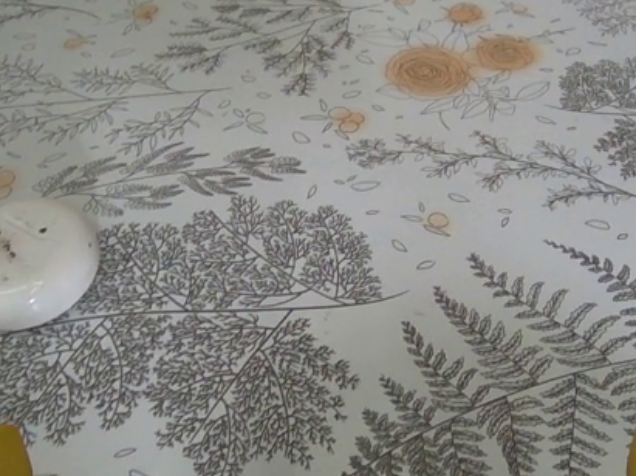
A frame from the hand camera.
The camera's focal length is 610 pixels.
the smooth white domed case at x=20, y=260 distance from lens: 8 in
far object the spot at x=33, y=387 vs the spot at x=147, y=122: the spot at x=147, y=122
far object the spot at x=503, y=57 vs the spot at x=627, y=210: the spot at x=503, y=57
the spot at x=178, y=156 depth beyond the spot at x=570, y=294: 2 in
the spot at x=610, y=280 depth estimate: 8 in
